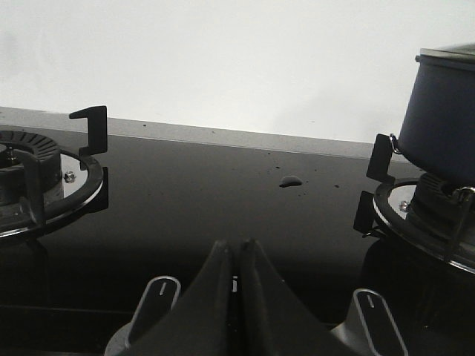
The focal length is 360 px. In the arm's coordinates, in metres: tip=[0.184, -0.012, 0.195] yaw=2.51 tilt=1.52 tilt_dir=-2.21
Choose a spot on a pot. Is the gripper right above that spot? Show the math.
Pot: pixel (441, 110)
Spot straight below the gripper: below the picture
Offset right in the picture ≈ 0.155 m
Offset up in the picture ≈ 0.174 m
Picture right, in the arm's axes = (cos(yaw), sin(yaw)) = (cos(2.51), sin(2.51)) = (-0.807, 0.590)
Picture up, in the arm's axes = (-sin(yaw), cos(yaw)) = (-0.590, -0.807)
Move = offset right * picture right + offset up * picture up = 0.155 * (-0.807, 0.590) + 0.174 * (-0.590, -0.807) = (-0.228, -0.049) m
Goal = tip + move = (0.184, -0.012) + (-0.228, -0.049) = (-0.044, -0.061) m
Distance to move = sqrt((-0.228)^2 + (-0.049)^2) = 0.233 m
Lined up (within 0.02 m)? 0.233 >= 0.02, so no
